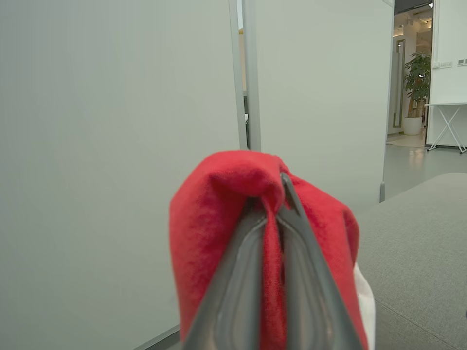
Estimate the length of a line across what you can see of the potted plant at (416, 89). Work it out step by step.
Actual size ≈ 137.9 cm
Opposite edges: (415, 134), (418, 52)
Size in pixels = sqrt((418 - 415)^2 + (134 - 52)^2) = 82 px
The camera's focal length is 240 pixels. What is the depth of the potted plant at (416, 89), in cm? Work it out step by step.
Depth = focal length * actual size / size in pixels = 240 * 137.9 / 82 = 403.6 cm
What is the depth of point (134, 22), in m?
0.524
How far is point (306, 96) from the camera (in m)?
0.918
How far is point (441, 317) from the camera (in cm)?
37.5
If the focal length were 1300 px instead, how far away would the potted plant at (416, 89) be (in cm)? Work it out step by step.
Depth = focal length * actual size / size in pixels = 1300 * 137.9 / 82 = 2186.2 cm
